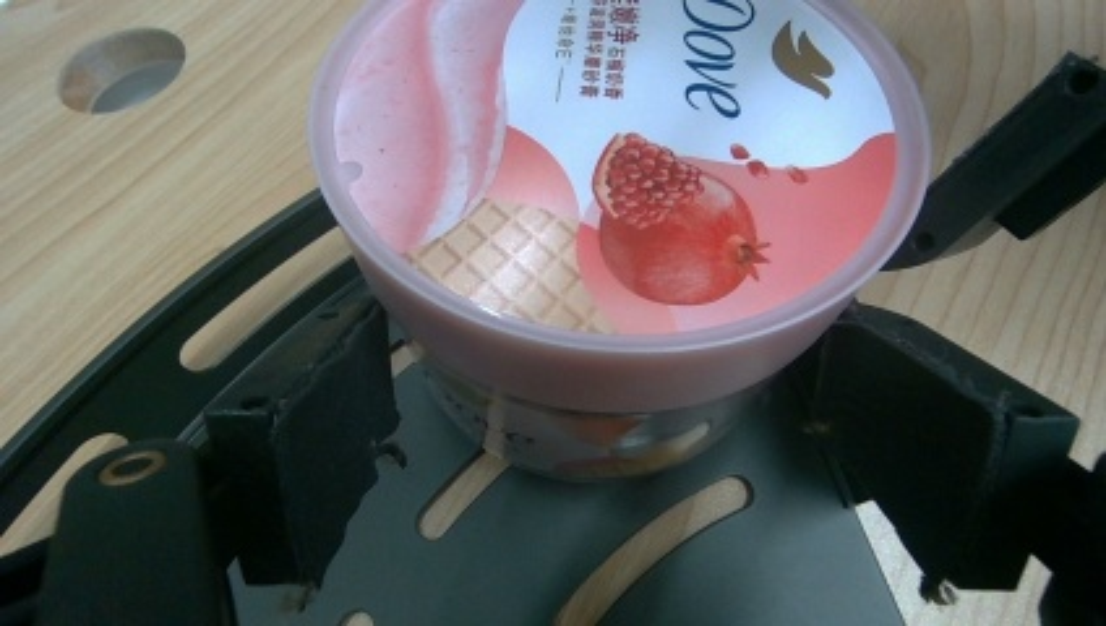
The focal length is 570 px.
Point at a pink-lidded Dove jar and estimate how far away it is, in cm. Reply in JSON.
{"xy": [624, 173], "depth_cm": 7.3}
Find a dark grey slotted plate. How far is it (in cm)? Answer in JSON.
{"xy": [778, 567], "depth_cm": 13.1}
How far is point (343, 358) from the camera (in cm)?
7.9
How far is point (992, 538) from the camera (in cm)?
6.2
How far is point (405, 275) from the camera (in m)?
0.067
